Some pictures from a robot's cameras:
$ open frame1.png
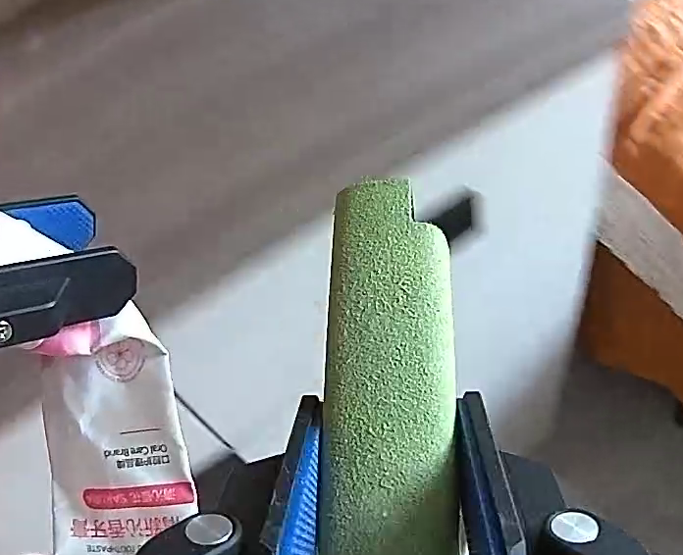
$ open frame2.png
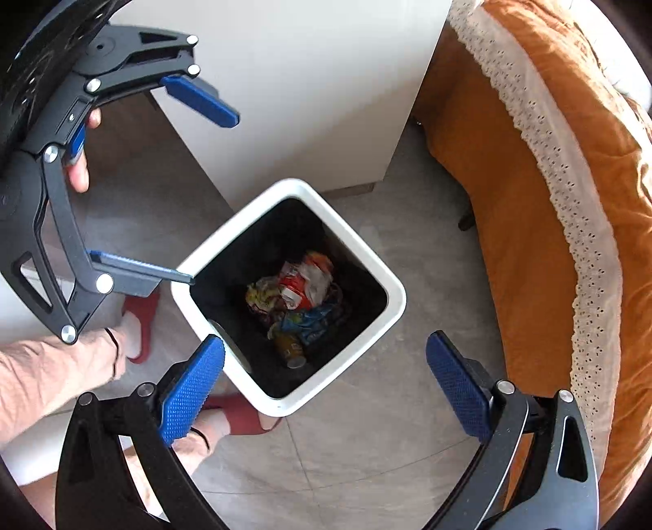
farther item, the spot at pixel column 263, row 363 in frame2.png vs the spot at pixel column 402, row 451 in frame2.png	The spot at pixel column 402, row 451 in frame2.png.
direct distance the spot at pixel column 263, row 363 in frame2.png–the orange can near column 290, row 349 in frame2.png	0.119 meters.
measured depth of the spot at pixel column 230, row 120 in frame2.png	0.129 meters.
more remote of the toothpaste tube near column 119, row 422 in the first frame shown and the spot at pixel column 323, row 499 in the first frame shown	The toothpaste tube near column 119, row 422 in the first frame shown.
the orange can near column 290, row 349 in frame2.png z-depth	0.435 meters.
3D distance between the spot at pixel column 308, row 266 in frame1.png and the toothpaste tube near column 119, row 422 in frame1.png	0.147 meters.
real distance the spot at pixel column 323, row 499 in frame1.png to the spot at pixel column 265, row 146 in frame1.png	0.199 meters.
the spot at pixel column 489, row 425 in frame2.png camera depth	0.052 meters.
